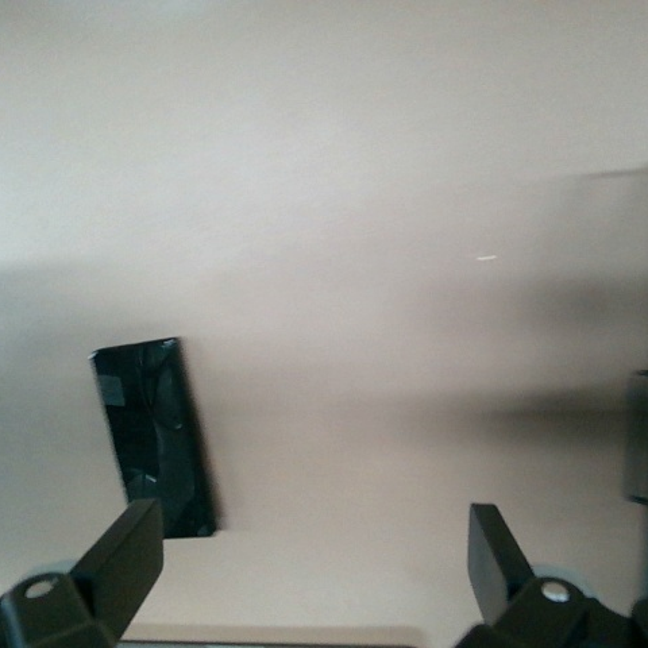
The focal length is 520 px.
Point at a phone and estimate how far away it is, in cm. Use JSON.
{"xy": [159, 444], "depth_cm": 40.1}
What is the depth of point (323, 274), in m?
0.362
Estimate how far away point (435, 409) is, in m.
0.366
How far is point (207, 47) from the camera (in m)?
0.348
